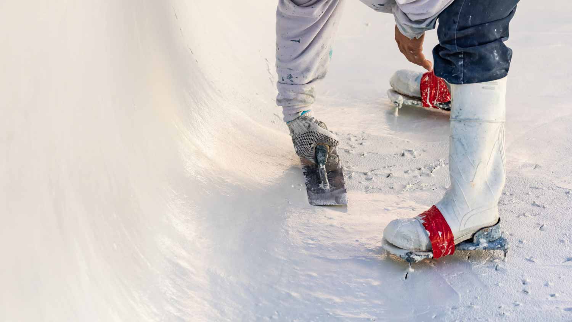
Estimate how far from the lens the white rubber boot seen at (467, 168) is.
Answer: approximately 1.81 metres
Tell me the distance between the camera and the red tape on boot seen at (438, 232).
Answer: approximately 1.81 metres
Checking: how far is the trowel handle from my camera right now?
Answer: approximately 2.20 metres
